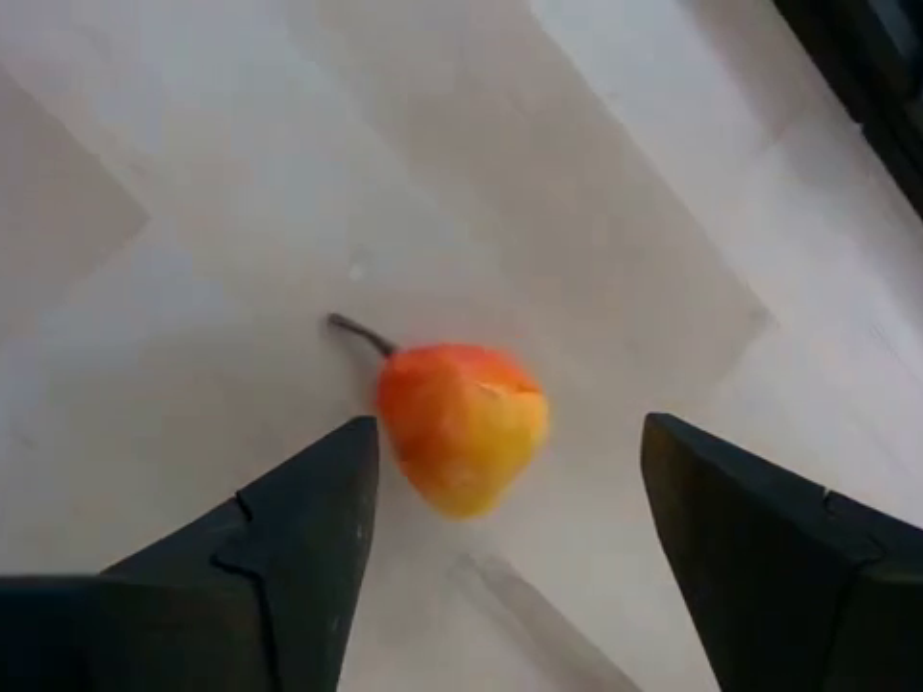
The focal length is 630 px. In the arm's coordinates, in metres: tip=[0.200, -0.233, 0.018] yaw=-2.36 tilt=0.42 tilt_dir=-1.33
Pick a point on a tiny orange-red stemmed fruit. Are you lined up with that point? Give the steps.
Tiny orange-red stemmed fruit: at (460, 429)
Where the gripper would land: (517, 444)
Gap right in the image ≈ -0.011 m
Gap up in the image ≈ 0.003 m
Image right, in the arm's axes = (cos(yaw), sin(yaw)) = (cos(-2.36), sin(-2.36)) = (-0.710, -0.704)
Image up, in the arm's axes = (-sin(yaw), cos(yaw)) = (0.704, -0.710)
Move = gap right × image right + gap up × image up = -0.011 × (-0.710, -0.704) + 0.003 × (0.704, -0.710) = (0.010, 0.006) m
Target = tip + move = (0.200, -0.233) + (0.010, 0.006) = (0.210, -0.227) m
Distance to move = √(0.010² + 0.006²) = 0.012 m
Lined up (within 0.02 m)? 0.012 < 0.02, so yes
